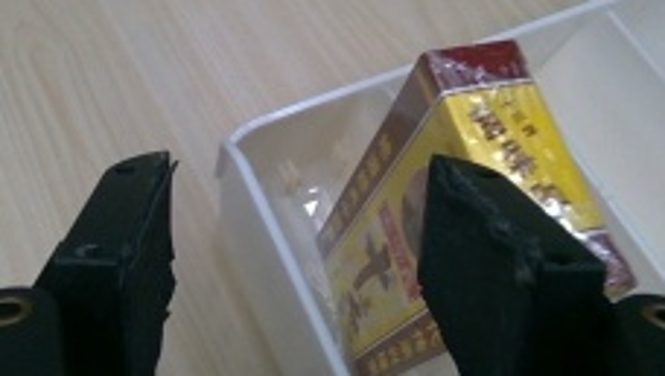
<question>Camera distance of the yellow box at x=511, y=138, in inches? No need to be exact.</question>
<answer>About 5in.</answer>
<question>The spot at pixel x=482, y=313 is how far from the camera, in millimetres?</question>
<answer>About 85mm.</answer>
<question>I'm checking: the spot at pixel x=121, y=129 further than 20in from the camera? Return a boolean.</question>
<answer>False</answer>
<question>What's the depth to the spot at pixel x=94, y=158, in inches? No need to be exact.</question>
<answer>About 10in.</answer>
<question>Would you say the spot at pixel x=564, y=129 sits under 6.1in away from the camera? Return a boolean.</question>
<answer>False</answer>
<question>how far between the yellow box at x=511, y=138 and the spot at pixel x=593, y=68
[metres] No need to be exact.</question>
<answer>About 0.15m.</answer>
